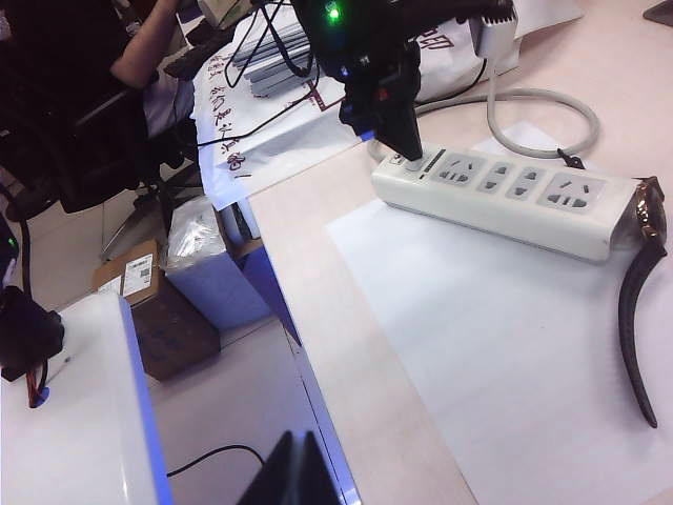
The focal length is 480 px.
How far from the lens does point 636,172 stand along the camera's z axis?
36.4 cm

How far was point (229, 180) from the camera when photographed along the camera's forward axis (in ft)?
1.828

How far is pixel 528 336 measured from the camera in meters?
0.306

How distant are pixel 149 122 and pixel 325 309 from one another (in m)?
1.327

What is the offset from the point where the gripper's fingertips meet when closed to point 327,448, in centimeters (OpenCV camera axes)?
(-2.8, 44.1, 106.5)

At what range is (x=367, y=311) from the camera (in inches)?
14.25

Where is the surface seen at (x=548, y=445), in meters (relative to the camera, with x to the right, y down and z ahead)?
(0.111, 0.105, 0.260)

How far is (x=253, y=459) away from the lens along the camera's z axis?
120.6 centimetres

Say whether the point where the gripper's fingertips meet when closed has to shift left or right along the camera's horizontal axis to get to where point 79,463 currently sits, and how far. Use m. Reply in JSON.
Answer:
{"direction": "left", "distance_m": 0.194}

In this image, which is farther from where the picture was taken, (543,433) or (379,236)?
(379,236)

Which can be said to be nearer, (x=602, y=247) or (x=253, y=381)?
(x=602, y=247)

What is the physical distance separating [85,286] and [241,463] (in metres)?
1.166

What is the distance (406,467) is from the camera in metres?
0.277

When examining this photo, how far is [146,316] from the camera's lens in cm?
129.0

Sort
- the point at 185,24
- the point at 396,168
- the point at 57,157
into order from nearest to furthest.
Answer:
the point at 396,168 < the point at 185,24 < the point at 57,157

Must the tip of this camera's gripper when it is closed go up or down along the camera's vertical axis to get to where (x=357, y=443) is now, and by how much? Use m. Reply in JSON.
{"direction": "down", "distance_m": 0.082}

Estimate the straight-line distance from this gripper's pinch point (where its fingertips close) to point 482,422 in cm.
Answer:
21.4

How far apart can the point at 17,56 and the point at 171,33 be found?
0.402 m

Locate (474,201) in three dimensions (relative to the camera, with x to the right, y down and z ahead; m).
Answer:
(0.098, -0.037, 0.356)

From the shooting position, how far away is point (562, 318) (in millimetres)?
306

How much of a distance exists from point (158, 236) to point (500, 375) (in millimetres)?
1930

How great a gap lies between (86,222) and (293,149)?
2.149 metres

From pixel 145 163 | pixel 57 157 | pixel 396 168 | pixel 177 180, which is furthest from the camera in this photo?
pixel 177 180

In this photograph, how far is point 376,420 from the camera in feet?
0.993

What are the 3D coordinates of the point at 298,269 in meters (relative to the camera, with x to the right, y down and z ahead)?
(-0.039, 0.017, 0.419)

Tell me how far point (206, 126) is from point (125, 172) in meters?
1.150

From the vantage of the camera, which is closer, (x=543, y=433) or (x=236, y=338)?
(x=543, y=433)
